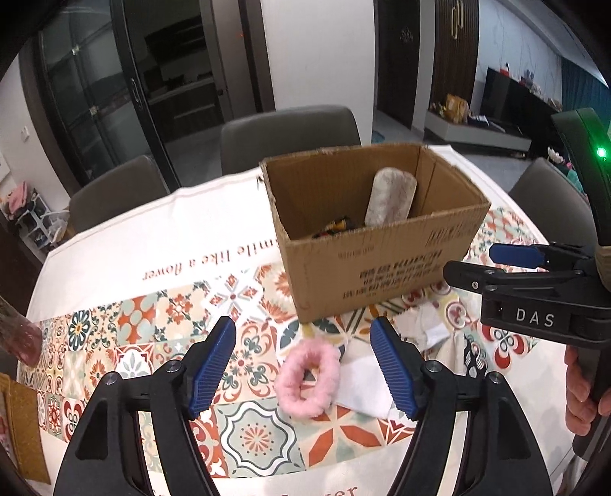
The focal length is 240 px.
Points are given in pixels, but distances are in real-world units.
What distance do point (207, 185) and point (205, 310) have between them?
0.336m

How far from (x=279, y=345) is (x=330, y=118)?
21.82 inches

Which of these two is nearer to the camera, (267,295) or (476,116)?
(267,295)

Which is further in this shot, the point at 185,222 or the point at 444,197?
the point at 185,222

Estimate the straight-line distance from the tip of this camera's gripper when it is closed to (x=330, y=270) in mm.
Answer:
82

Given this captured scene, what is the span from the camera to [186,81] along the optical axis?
7.361ft

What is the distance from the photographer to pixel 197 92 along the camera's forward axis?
2232mm

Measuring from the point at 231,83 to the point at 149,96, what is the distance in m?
2.423

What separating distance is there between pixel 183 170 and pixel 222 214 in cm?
213.8

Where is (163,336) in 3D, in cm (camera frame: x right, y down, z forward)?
(-20.6, 11.4, 29.0)

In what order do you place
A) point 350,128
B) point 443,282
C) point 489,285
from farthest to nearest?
point 350,128 > point 443,282 > point 489,285

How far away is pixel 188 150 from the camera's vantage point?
2424 mm

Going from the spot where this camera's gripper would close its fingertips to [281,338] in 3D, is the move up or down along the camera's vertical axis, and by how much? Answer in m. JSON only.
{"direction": "down", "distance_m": 0.064}

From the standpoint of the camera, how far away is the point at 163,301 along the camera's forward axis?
0.328 m

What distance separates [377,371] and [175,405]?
0.240 m

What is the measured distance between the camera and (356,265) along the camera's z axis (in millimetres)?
208

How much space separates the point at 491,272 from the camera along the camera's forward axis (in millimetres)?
104

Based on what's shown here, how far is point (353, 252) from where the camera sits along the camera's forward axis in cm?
19.3

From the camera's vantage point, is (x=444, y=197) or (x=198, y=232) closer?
(x=444, y=197)

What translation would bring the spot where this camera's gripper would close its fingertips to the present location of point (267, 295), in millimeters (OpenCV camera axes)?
(-49, 15, 193)

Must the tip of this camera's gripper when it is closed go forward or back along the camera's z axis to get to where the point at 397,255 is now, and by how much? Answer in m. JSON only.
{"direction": "forward", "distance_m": 0.081}

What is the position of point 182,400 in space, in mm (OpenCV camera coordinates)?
(-41, 48, 62)

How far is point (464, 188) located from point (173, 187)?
5.416 feet

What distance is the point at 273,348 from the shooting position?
27.6cm

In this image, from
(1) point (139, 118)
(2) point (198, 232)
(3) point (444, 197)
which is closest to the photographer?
(3) point (444, 197)

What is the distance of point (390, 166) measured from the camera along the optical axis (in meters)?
0.299

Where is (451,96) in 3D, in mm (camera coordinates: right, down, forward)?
(1508, -1653, 1577)
